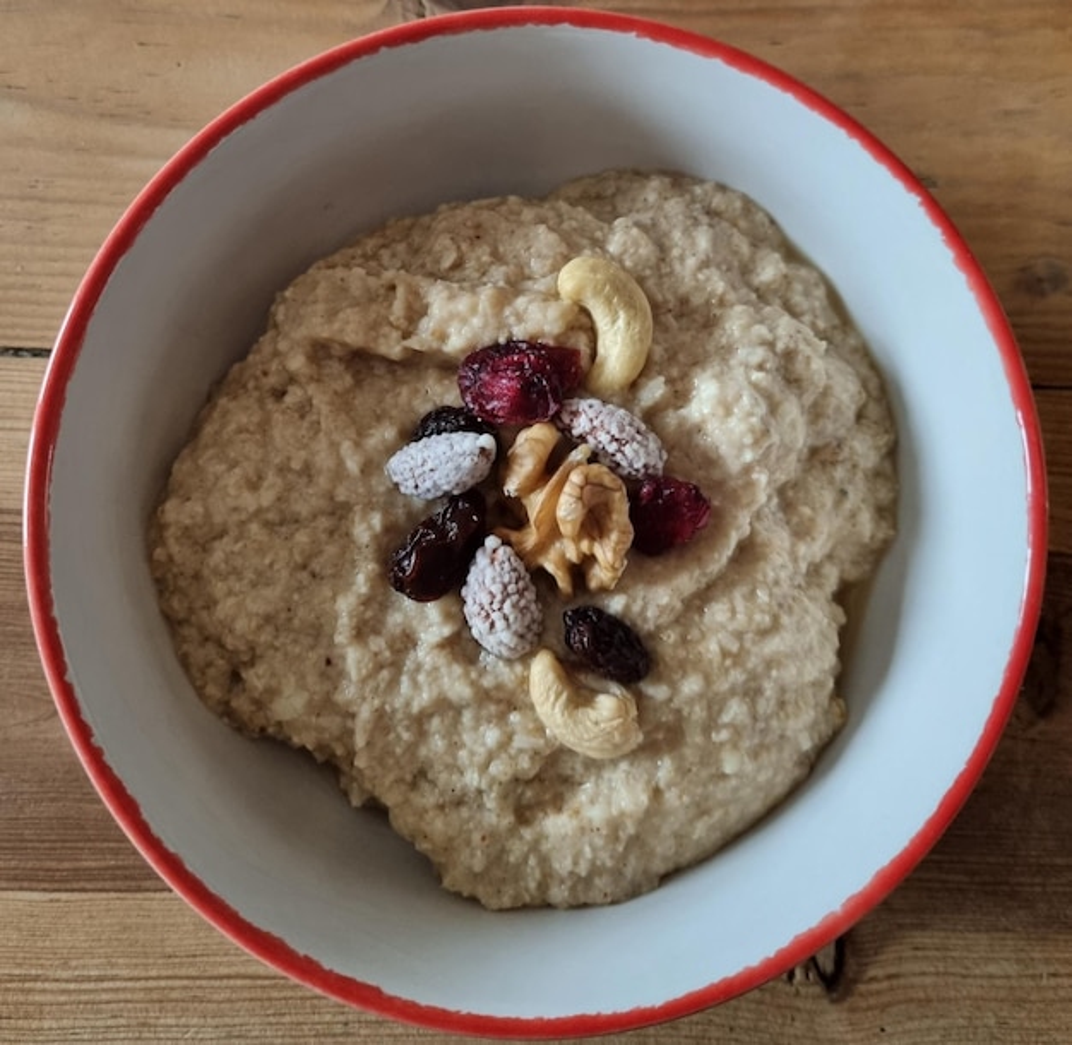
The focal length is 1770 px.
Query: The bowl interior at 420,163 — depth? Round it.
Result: Approximately 30 cm
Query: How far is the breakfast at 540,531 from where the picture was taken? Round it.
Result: Approximately 28 cm
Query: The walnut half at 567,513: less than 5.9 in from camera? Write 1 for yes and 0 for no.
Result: 0
